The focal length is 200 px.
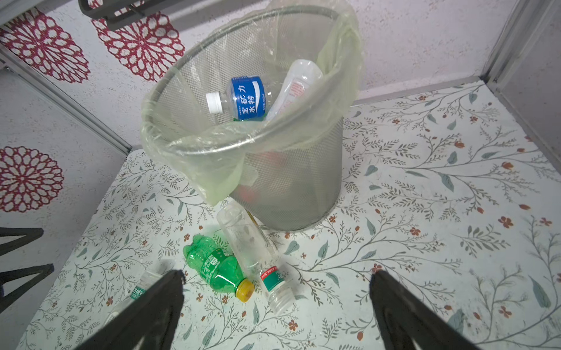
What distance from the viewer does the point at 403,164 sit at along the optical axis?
1.339 feet

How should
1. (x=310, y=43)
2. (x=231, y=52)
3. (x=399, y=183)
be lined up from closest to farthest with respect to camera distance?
(x=310, y=43), (x=231, y=52), (x=399, y=183)

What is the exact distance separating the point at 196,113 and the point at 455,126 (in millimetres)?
520

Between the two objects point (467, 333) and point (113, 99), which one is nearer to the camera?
point (467, 333)

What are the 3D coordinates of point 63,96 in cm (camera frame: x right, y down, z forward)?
(-68.5, -22.1, 62.1)

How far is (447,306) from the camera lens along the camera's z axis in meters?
0.28

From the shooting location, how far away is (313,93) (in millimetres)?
161

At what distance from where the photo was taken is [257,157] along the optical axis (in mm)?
186

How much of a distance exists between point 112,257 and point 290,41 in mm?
639

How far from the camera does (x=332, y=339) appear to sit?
0.975 feet

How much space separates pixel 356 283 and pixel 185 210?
430 millimetres

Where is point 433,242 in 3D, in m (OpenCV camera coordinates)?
(0.255, 0.112, 0.323)

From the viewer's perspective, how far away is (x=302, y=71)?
0.877 feet

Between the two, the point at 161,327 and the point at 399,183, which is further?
the point at 399,183

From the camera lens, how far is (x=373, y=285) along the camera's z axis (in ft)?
0.31

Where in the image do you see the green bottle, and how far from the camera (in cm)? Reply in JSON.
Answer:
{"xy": [217, 270], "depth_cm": 34.5}

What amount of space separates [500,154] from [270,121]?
1.522 ft

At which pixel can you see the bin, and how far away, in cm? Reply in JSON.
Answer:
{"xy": [303, 181], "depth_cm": 26.0}

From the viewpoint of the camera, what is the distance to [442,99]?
1.517 ft
